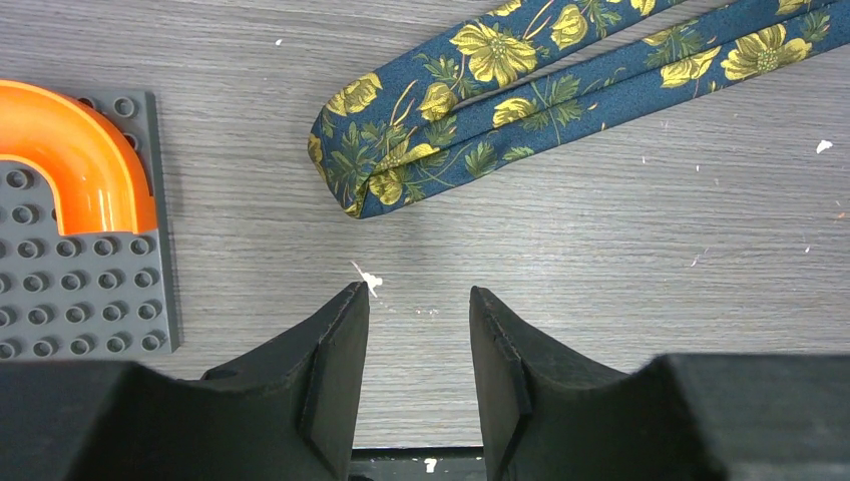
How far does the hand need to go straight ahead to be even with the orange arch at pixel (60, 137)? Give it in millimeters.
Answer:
67 mm or so.
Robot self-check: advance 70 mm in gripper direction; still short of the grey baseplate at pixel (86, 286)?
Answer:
No
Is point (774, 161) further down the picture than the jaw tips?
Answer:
No.
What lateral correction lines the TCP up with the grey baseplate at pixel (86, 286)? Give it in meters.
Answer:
Approximately 0.159 m to the left.
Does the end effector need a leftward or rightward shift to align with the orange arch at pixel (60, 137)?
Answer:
From what I can see, left.
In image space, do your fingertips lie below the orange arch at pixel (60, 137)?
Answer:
Yes.
